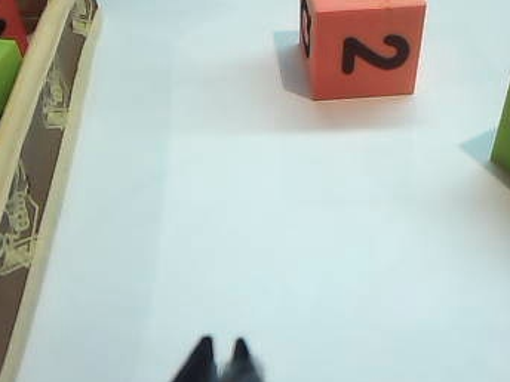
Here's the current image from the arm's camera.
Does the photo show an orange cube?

Yes.

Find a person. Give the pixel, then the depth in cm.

I can't spot any person.

